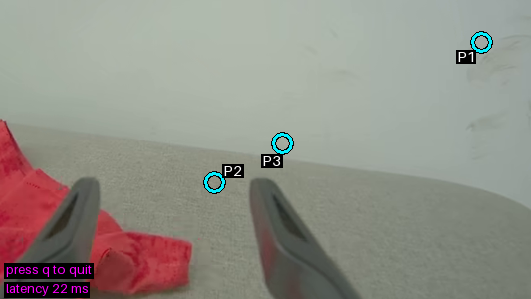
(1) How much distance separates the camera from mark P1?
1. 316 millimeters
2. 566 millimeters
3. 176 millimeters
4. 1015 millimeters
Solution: 2
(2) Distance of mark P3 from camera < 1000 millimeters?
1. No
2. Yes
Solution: 2
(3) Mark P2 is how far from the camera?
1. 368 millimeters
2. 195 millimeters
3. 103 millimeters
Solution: 1
